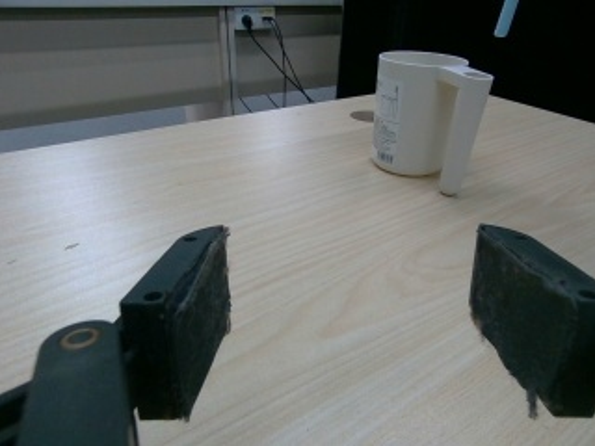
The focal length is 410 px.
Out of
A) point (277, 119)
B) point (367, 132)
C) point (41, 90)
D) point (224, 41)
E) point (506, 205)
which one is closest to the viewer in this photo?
point (506, 205)

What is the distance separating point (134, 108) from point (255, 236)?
1.44 meters

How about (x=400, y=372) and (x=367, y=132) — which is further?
(x=367, y=132)

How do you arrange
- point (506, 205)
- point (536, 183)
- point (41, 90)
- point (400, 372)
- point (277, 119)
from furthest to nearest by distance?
point (41, 90), point (277, 119), point (536, 183), point (506, 205), point (400, 372)

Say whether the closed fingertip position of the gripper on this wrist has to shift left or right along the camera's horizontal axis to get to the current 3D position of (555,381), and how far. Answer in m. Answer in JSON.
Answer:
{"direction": "right", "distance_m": 0.030}

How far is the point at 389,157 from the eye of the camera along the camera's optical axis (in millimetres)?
359

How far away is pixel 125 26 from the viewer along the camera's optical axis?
1386mm

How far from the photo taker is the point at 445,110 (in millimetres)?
324

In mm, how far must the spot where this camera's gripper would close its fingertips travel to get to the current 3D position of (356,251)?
155

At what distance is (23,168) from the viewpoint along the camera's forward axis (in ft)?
1.21

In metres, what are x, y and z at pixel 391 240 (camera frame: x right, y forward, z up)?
(0.065, 0.277, -0.012)

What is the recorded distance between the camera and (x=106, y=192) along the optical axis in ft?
1.08

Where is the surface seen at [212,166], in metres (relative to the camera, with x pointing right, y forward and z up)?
(-0.077, 0.378, 0.052)

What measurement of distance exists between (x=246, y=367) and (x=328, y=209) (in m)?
0.15

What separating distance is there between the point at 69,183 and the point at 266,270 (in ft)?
0.67

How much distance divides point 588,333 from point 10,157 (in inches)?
18.06

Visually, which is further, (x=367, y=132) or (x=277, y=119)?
(x=277, y=119)

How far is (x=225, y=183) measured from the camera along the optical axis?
13.72 inches

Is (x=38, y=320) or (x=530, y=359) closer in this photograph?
(x=530, y=359)

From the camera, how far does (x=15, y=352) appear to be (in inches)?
7.65

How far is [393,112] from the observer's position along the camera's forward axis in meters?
0.34

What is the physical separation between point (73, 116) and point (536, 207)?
1.53 metres

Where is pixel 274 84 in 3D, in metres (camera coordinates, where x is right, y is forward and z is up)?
(-0.096, 1.726, 0.590)

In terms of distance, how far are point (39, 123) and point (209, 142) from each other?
127.0 cm

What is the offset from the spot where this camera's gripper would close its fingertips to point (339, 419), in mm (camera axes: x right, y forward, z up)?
(2, 53, -74)

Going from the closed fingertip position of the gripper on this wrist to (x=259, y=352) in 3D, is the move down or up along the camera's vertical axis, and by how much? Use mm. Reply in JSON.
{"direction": "down", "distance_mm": 55}

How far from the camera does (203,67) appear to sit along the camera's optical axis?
1.57 m
